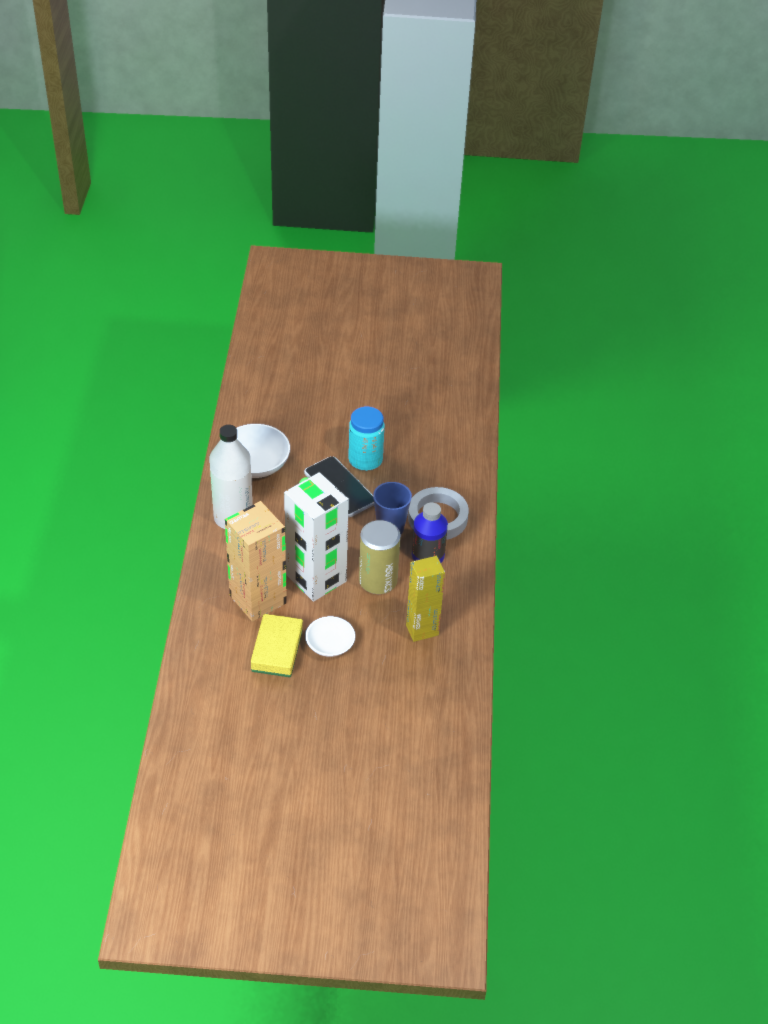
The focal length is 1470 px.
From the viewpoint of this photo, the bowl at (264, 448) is 2.71 metres away.
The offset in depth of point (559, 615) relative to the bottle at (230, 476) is 1.10 metres.
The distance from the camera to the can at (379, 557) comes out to 2.42 metres.
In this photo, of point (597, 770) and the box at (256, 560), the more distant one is point (597, 770).
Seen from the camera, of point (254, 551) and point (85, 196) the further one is point (85, 196).
